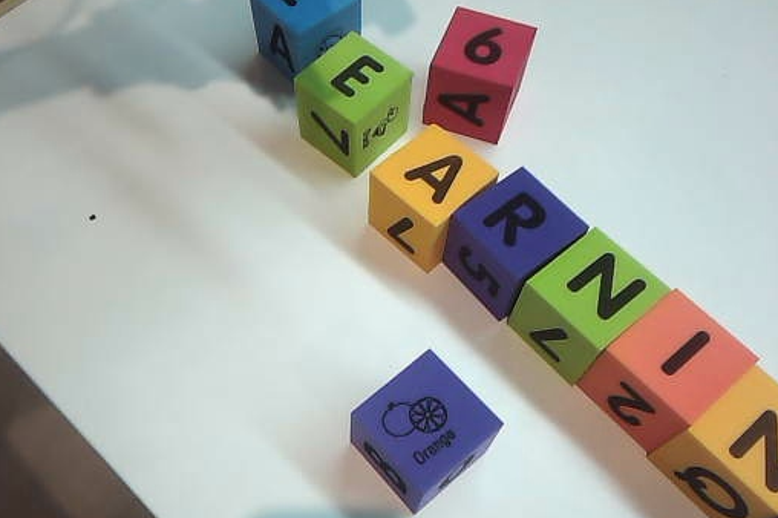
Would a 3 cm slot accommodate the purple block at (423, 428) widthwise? no
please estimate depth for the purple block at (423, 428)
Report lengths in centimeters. 32.2 cm
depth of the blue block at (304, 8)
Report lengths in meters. 0.432 m
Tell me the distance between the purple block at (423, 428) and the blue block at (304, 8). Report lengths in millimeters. 275 mm
